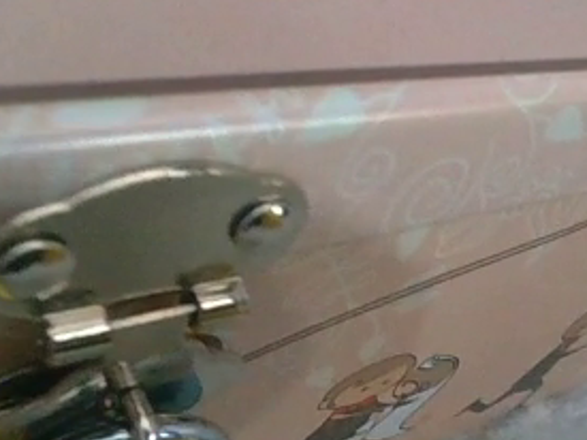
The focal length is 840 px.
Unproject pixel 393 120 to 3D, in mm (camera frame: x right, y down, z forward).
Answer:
(7, -7, 62)

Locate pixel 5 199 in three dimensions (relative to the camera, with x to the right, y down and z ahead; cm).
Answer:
(-1.6, -0.1, 5.1)

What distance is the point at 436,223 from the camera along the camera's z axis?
0.082m

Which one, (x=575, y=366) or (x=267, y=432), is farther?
(x=575, y=366)

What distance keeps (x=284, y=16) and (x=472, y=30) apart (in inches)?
0.68

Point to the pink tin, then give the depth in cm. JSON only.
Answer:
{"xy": [348, 95], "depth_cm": 6.0}

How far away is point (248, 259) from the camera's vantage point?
64mm

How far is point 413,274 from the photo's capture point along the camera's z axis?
88mm

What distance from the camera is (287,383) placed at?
0.094m

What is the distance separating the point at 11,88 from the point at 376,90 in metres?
0.025

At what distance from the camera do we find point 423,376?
0.374ft

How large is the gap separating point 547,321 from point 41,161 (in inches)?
3.54

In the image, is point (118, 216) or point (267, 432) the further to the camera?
point (267, 432)

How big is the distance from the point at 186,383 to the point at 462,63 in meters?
0.036

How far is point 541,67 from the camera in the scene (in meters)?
0.071

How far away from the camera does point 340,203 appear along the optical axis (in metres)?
0.067

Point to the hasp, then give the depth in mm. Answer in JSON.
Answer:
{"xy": [137, 253], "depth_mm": 58}

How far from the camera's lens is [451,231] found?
0.085 metres

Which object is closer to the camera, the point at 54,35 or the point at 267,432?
the point at 54,35
